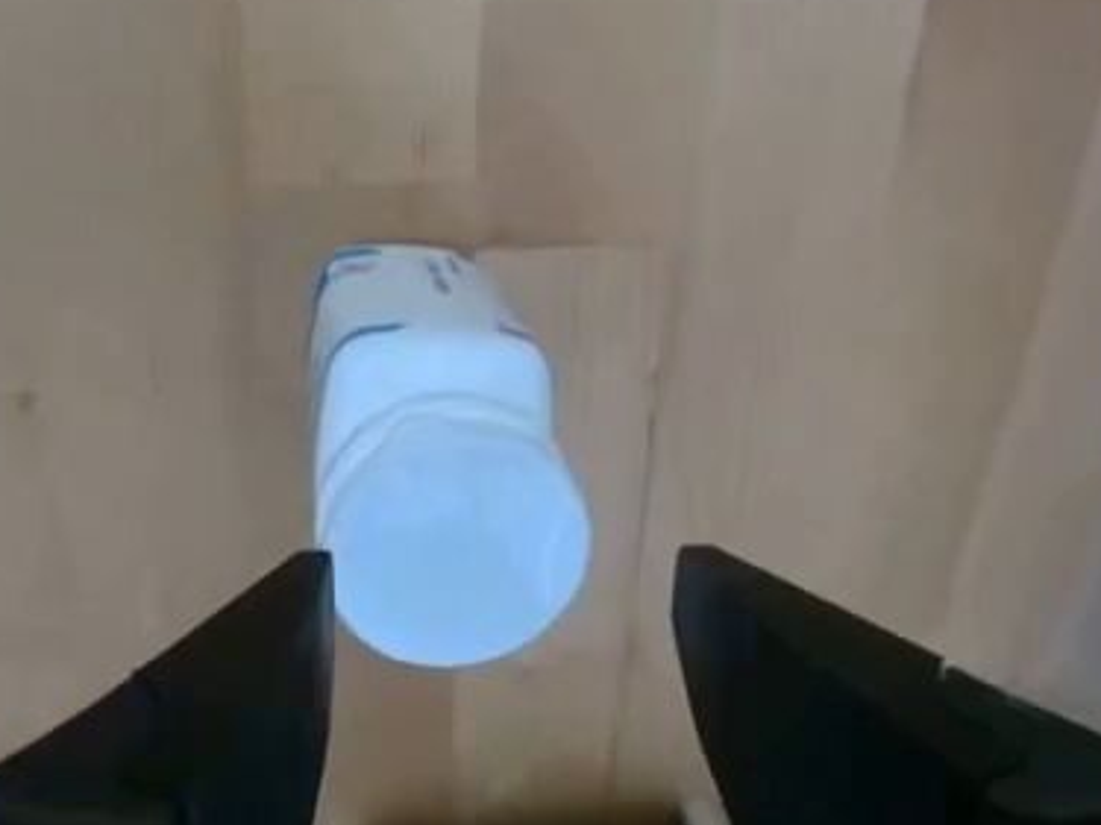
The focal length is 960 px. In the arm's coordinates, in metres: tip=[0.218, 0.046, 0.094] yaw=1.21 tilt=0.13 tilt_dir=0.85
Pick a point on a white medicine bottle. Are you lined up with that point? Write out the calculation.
White medicine bottle: at (444, 468)
Going straight down, the gripper lands at: (487, 502)
Gap right in the picture ≈ -0.005 m
Gap up in the picture ≈ 0.005 m
Picture right, in the arm's axes = (cos(yaw), sin(yaw)) = (cos(1.21), sin(1.21)) = (0.353, 0.936)
Picture up, in the arm's axes = (-sin(yaw), cos(yaw)) = (-0.936, 0.353)
Move = gap right × picture right + gap up × picture up = -0.005 × (0.353, 0.936) + 0.005 × (-0.936, 0.353) = (-0.006, -0.003) m
Goal = tip + move = (0.218, 0.046) + (-0.006, -0.003) = (0.212, 0.043) m
Length of the move = √((-0.006)² + (-0.003)²) = 0.007 m
Lined up (within 0.02 m)? 0.007 < 0.02, so yes
